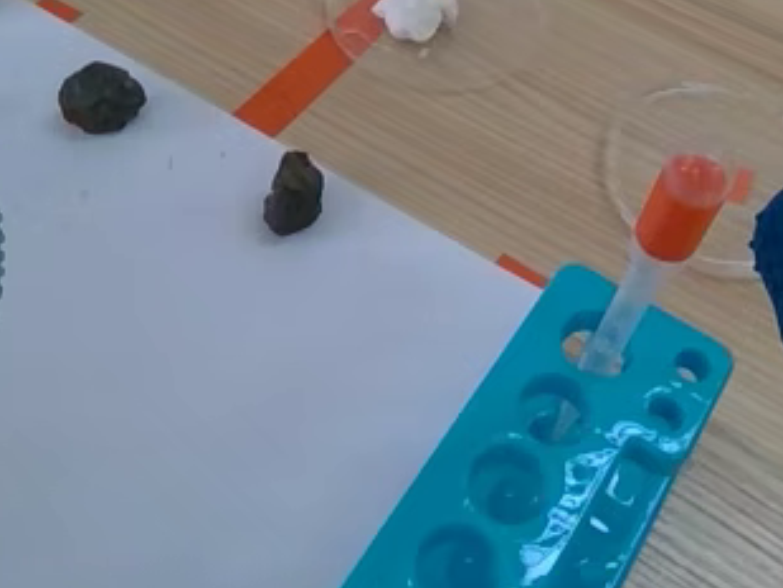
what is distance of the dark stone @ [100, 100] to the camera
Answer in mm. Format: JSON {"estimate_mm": 351}
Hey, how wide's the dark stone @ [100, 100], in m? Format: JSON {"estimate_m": 0.026}
